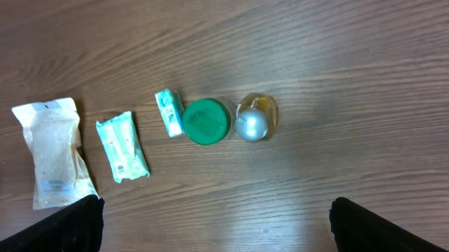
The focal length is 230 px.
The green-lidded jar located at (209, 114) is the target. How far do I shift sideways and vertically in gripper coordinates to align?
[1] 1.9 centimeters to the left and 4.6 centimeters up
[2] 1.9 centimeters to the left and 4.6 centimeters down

2

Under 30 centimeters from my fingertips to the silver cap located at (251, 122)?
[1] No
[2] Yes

2

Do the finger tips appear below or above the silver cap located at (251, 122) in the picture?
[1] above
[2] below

2

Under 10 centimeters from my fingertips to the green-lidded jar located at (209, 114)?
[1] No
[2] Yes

1

